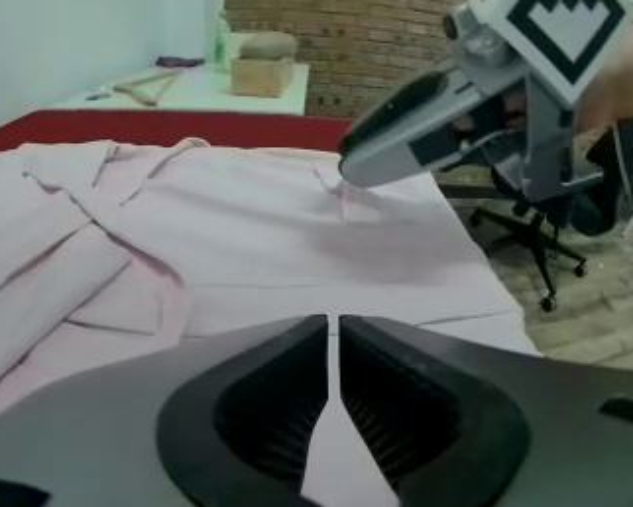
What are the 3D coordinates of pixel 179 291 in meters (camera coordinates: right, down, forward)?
(-0.086, 0.027, 0.185)

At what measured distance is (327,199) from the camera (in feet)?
0.89

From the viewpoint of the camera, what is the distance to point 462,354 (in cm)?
8.2

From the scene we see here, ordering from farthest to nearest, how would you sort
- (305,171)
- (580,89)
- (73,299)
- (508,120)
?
(305,171), (73,299), (508,120), (580,89)

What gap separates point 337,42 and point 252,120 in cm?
105.6

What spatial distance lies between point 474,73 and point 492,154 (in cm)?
5.9

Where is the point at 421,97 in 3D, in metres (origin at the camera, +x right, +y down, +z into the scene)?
(0.070, -0.100, 0.169)

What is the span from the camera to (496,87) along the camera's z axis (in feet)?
0.37

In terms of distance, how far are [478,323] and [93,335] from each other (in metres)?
0.23

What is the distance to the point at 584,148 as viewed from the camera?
4.882ft

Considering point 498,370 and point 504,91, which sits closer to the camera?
point 498,370

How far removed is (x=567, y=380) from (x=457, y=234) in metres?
0.20

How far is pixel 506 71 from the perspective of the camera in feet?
0.36

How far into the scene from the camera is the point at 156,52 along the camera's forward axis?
2.912ft

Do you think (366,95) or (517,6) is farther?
(366,95)

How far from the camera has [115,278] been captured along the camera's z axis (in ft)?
0.60

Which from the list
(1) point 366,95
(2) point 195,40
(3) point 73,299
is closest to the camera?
(3) point 73,299

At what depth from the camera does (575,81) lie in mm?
98

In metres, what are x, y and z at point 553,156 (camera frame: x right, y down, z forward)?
(0.148, -0.053, 0.148)

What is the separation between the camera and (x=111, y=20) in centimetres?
60.9

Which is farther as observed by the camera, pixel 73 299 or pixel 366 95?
pixel 366 95

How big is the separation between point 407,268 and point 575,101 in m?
0.15

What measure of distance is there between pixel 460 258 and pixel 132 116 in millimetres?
562
